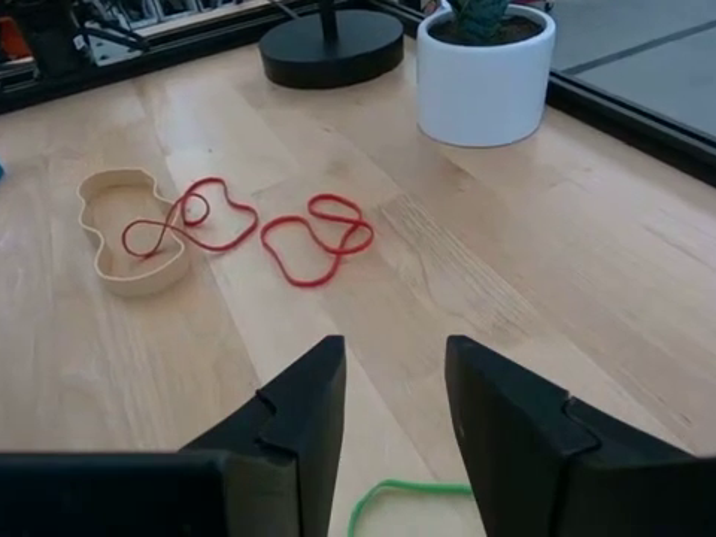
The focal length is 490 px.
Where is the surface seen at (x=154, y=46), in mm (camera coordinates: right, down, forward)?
(-237, -257, 554)

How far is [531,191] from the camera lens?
0.322 metres

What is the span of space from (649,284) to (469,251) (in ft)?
0.312

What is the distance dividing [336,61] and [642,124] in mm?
264

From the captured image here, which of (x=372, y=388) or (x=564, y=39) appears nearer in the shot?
(x=372, y=388)

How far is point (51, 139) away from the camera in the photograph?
0.452 meters

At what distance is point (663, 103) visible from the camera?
2.013 metres

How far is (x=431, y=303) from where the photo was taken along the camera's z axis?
0.261 meters

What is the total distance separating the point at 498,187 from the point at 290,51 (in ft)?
0.892

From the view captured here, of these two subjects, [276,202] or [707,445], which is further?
[276,202]

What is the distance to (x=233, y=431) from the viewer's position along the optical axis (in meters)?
0.063

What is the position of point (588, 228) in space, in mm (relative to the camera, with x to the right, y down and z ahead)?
(138, -24, 292)

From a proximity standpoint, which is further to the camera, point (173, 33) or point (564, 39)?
point (564, 39)

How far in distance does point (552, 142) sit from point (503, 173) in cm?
5.6

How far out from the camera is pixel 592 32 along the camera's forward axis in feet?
8.578

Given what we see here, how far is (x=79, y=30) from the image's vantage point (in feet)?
1.677

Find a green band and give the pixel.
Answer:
(412,506)

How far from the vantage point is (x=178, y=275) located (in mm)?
292
